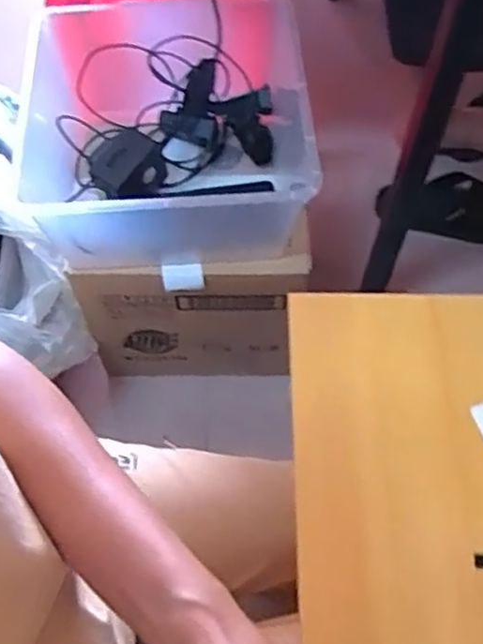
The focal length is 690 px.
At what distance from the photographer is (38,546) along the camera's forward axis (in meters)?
0.329

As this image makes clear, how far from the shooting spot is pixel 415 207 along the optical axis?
1151mm

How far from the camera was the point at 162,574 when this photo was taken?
0.311 metres

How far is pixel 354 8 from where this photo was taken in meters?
1.487

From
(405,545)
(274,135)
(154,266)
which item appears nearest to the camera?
(405,545)

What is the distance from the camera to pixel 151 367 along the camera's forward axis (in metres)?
1.007

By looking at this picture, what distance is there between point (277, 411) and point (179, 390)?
155 millimetres

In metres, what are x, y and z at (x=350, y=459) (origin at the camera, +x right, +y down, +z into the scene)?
(0.071, 0.089, 0.456)

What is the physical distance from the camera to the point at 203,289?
0.794 metres

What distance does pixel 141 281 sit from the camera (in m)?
0.791

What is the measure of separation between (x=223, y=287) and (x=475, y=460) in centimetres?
40.9

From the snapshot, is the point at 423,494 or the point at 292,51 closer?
the point at 423,494

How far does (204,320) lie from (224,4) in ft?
1.254

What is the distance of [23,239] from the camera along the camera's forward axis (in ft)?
2.778

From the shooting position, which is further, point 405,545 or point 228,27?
point 228,27

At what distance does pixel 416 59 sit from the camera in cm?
102.6

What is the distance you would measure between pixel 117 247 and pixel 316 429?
1.169 feet

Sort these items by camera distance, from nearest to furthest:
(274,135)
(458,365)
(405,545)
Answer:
(405,545), (458,365), (274,135)

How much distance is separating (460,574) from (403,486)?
59mm

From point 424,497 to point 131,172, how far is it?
513mm

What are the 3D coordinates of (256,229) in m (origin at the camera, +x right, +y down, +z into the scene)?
(0.017, -0.109, 0.791)

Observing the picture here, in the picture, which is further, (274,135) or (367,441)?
(274,135)

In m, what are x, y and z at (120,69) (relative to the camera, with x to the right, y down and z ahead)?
(-0.156, -0.325, 0.858)
